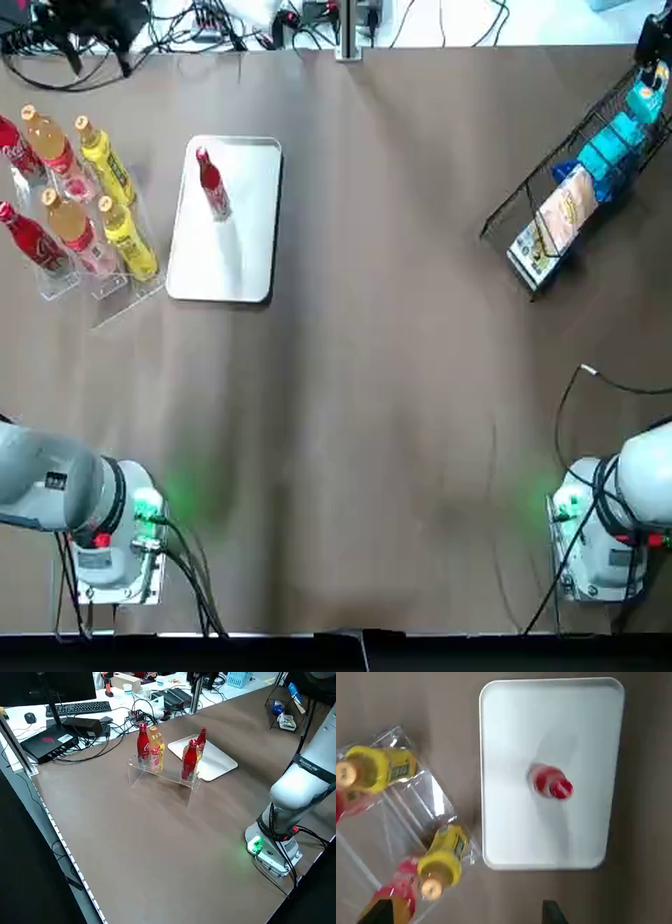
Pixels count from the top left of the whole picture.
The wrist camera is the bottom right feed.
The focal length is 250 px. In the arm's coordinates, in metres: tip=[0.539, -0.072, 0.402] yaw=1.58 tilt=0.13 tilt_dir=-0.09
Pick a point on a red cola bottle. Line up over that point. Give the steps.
Red cola bottle: pixel (551, 784)
Where the gripper would land: (484, 799)
Gap right in the picture ≈ 0.101 m
Gap up in the picture ≈ 0.049 m
Picture right, in the arm's axes = (cos(yaw), sin(yaw)) = (cos(1.58), sin(1.58)) = (-0.009, 1.000)
Picture up, in the arm's axes = (-sin(yaw), cos(yaw)) = (-1.000, -0.009)
Move = gap right × picture right + gap up × picture up = 0.101 × (-0.009, 1.000) + 0.049 × (-1.000, -0.009) = (-0.050, 0.101) m
Target = tip + move = (0.539, -0.072) + (-0.050, 0.101) = (0.489, 0.029) m
Length of the move = √((-0.050)² + 0.101²) = 0.113 m
Already lined up (within 0.02 m)? 0.113 ≥ 0.02, so no
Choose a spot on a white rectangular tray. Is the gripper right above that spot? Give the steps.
White rectangular tray: pixel (547, 842)
Where the gripper would land: (484, 799)
Gap right in the picture ≈ 0.140 m
Gap up in the picture ≈ -0.096 m
Picture right, in the arm's axes = (cos(yaw), sin(yaw)) = (cos(1.58), sin(1.58)) = (-0.009, 1.000)
Picture up, in the arm's axes = (-sin(yaw), cos(yaw)) = (-1.000, -0.009)
Move = gap right × picture right + gap up × picture up = 0.140 × (-0.009, 1.000) + (-0.096) × (-1.000, -0.009) = (0.095, 0.141) m
Target = tip + move = (0.539, -0.072) + (0.095, 0.141) = (0.634, 0.069) m
Length of the move = √(0.095² + 0.141²) = 0.170 m
Lined up (within 0.02 m)? 0.170 ≥ 0.02, so no
